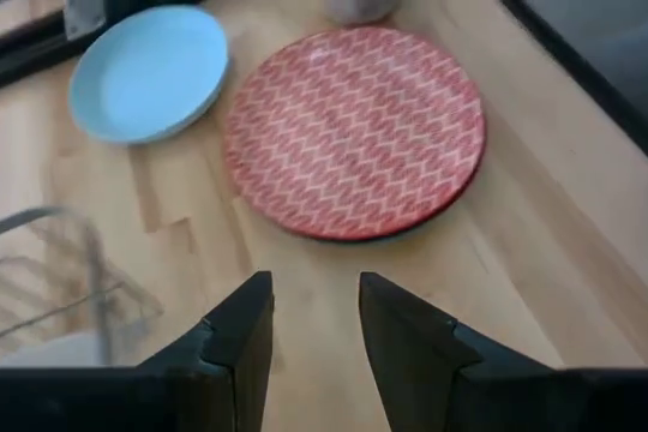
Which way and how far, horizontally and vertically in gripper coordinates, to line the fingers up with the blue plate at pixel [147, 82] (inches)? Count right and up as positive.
(-6, 2)
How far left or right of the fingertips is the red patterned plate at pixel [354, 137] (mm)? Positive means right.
50
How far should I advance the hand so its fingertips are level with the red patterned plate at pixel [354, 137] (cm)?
23
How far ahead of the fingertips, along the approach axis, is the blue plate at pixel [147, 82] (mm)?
356
